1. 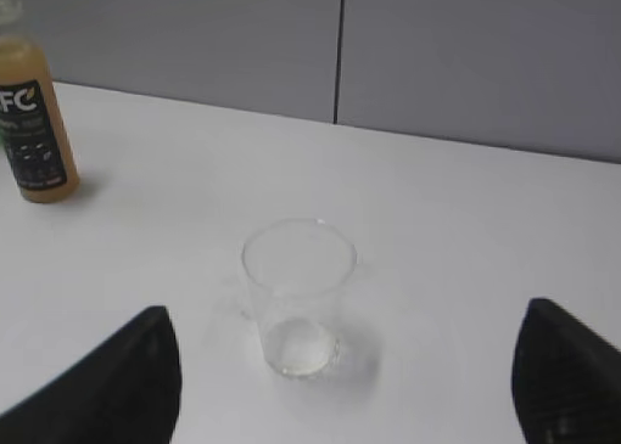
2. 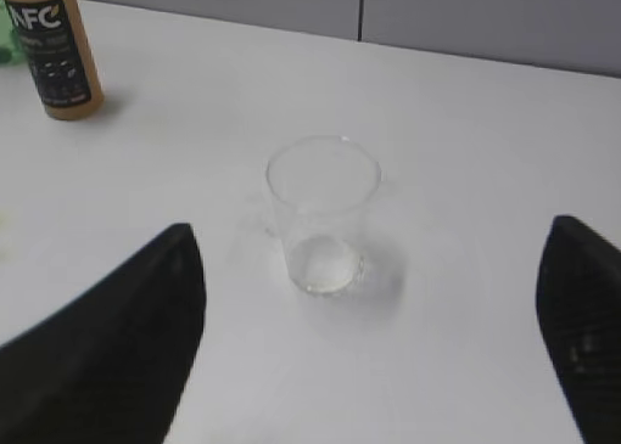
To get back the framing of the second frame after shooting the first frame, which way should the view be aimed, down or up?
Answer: down
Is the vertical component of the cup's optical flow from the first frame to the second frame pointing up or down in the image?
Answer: up
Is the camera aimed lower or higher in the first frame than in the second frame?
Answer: higher
